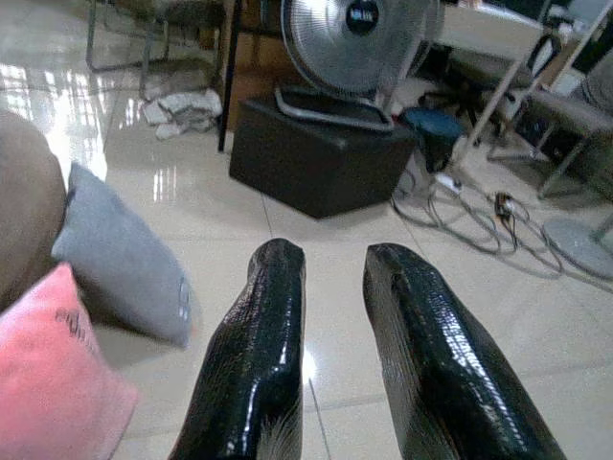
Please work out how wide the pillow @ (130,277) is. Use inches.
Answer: 6.7 in
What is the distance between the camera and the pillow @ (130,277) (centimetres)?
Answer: 71.3 cm
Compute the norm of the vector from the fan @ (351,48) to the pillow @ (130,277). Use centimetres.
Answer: 81.7 cm
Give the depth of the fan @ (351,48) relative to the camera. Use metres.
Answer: 1.069 m
